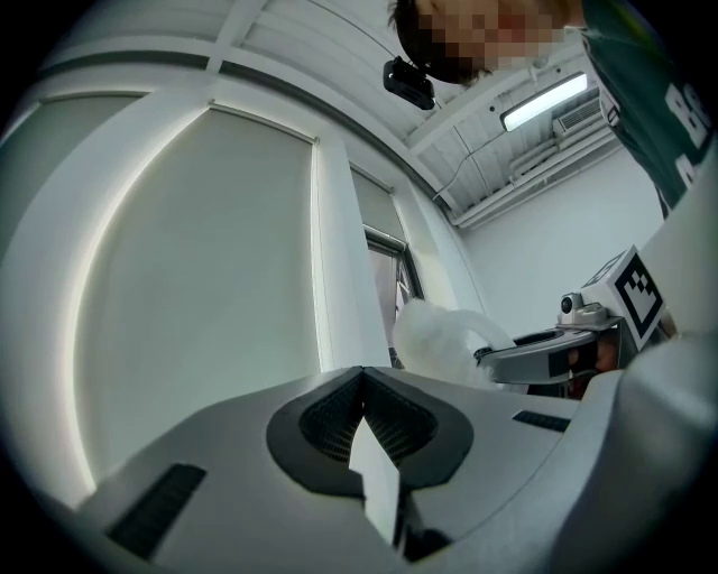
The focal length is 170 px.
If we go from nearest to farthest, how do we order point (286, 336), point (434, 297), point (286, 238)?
1. point (286, 336)
2. point (286, 238)
3. point (434, 297)

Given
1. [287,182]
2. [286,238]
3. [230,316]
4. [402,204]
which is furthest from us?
[402,204]

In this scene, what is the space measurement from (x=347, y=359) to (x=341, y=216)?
18.26 inches

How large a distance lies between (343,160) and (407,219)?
0.745 meters

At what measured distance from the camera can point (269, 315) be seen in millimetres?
471

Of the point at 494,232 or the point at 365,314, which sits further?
the point at 494,232

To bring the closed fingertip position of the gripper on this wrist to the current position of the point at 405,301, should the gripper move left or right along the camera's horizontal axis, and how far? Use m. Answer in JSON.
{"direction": "right", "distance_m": 0.325}

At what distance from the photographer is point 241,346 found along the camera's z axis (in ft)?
1.282

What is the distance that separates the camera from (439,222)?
58.89 inches

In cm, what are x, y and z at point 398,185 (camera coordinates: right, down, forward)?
(36.0, -94.3, 141.4)

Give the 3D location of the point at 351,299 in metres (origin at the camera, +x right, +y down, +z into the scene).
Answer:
(-0.023, 0.037, 0.466)

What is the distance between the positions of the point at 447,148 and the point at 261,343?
7.100 feet

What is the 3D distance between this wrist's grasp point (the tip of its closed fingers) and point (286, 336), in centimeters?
44.8

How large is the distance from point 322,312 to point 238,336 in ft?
0.870

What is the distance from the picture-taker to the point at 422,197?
1.469 metres

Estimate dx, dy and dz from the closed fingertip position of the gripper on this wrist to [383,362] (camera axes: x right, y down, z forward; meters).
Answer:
(0.054, 0.152, 0.322)

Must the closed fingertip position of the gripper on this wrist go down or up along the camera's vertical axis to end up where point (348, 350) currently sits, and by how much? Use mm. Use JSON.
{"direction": "down", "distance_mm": 121}

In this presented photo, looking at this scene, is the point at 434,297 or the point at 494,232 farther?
the point at 494,232

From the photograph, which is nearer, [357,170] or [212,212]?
[212,212]

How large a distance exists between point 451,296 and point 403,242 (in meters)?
0.526

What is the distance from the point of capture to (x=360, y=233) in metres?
0.583

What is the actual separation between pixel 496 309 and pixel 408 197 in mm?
1783

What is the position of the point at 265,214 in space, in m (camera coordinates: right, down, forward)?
(-0.363, -0.277, 0.571)

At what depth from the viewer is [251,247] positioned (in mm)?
501

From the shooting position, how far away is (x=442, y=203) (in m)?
2.065

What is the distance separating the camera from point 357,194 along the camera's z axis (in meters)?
1.068

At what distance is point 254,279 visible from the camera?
1.556 feet
